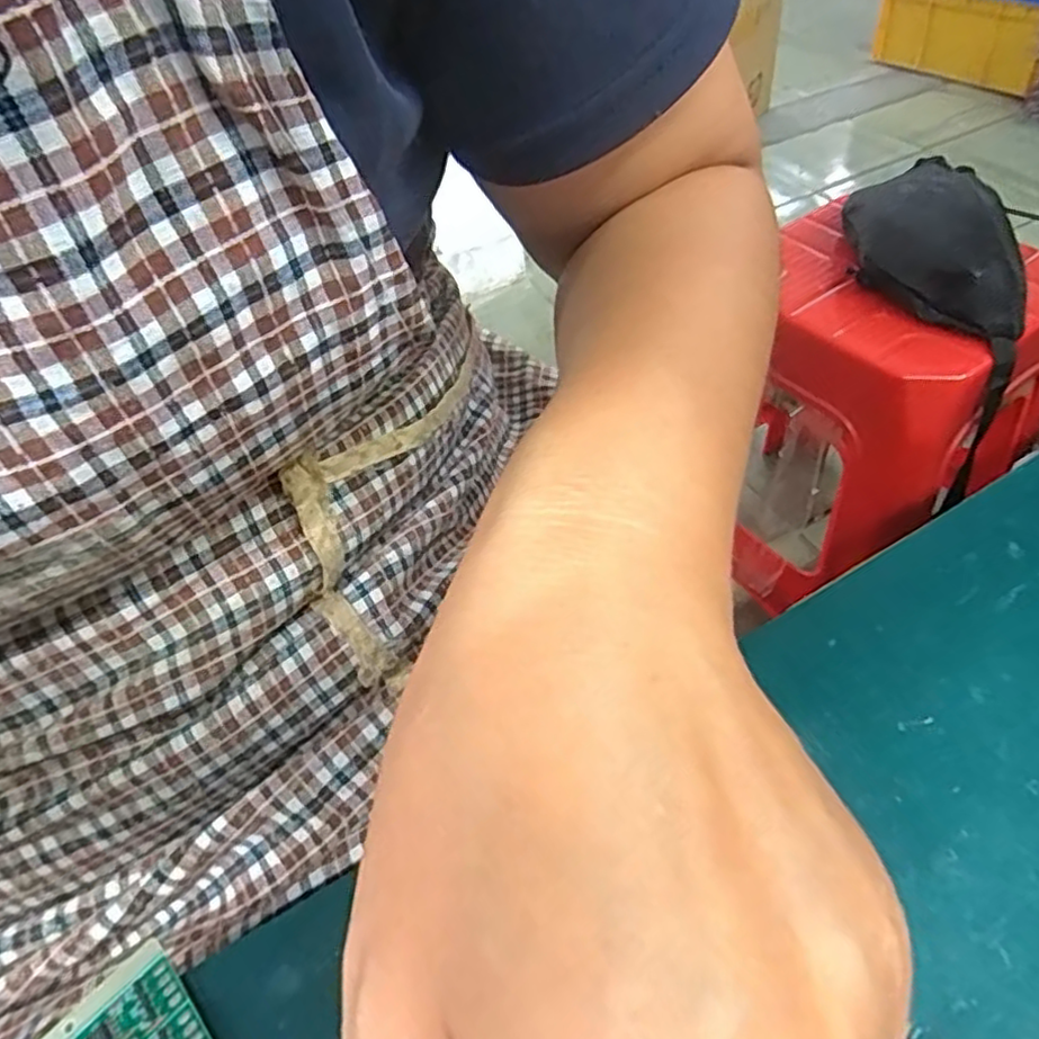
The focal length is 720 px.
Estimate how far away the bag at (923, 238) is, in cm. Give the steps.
Endpoints: (936, 156), (937, 326)
Real span ≈ 16.6 cm
Span in the image = sqrt((937 - 936)^2 + (326 - 156)^2) = 170 px
Depth = focal length * real span / span in the image = 720 * 16.6 / 170 = 70.3 cm
